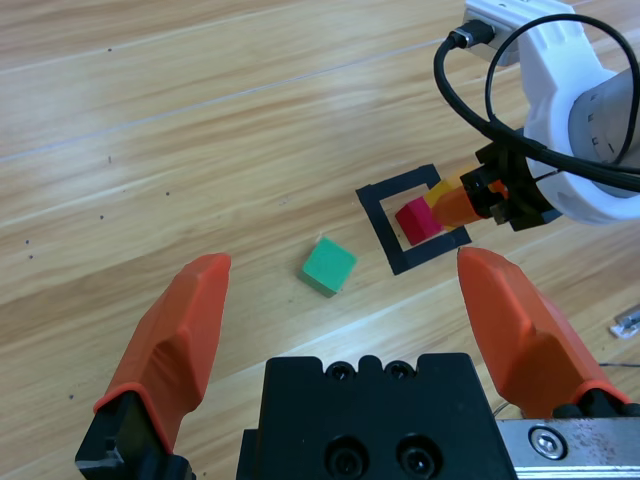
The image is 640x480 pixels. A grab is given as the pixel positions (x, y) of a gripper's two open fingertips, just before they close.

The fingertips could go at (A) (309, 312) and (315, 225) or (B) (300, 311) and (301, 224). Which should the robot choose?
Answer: A

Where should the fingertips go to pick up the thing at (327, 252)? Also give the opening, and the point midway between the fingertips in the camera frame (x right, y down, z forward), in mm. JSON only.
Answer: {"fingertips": [[299, 253], [350, 287]], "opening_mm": 62, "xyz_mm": [6, 28, 398]}

